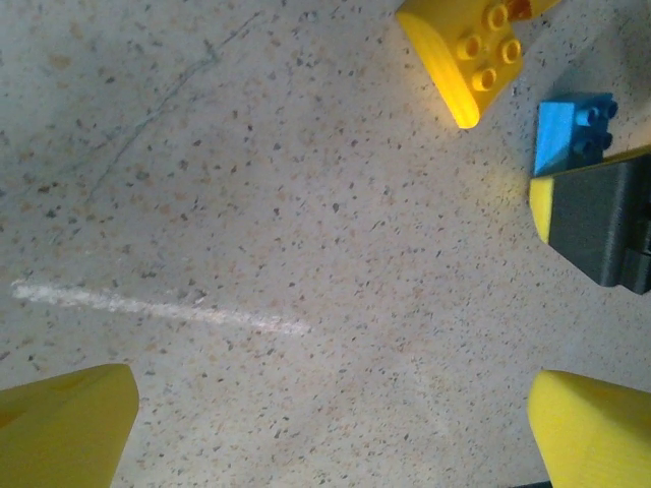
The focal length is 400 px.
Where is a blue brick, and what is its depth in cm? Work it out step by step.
Location: (573, 141)
Edge pixels: (537, 135), (610, 135)
Span in pixels = 610 − 537 = 73 px
Real span ≈ 3.8 cm
Distance = focal length × real span / span in pixels = 400 × 3.8 / 73 = 20.8 cm
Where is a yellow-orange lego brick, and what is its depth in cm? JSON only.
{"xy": [464, 41], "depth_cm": 15.1}
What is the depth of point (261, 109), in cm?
14.7
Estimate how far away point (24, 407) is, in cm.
7.0
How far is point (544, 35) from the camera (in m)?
0.198
